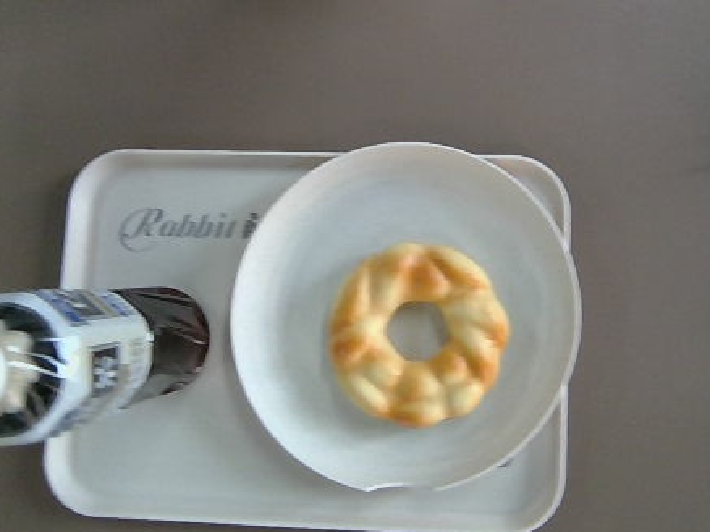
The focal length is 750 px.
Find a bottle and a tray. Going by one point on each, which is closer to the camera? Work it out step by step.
Bottle: at (36, 364), depth ≈ 30.3 cm
Tray: at (157, 215), depth ≈ 46.9 cm
Depths: 30.3 < 46.9
Closer: bottle
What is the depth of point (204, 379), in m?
0.46
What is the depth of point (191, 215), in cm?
46.8
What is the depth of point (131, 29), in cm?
48.8
